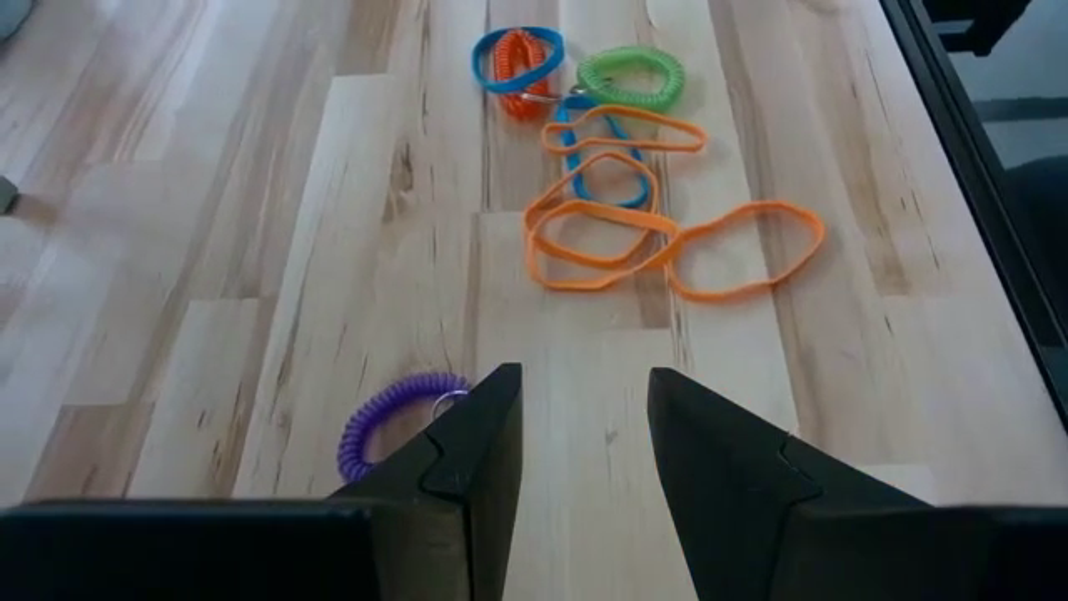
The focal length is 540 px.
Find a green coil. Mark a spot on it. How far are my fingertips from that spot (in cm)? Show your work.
Where the fingertips would meet: pixel (587, 399), depth ≈ 11.0 cm
Green coil: pixel (631, 57), depth ≈ 29.2 cm
Ahead = object depth − fingertip depth = 29.2 − 11.0 = 18.2 cm
Right of the fingertips ≈ 4.1 cm
Down from the fingertips ≈ -15.3 cm
Distance = √(ahead² + right² + down²) = √(18.2² + 4.1² + (-15.3)²) = 24.1 cm
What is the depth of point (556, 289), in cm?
23.9
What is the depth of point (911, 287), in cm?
22.6
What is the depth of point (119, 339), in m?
0.245
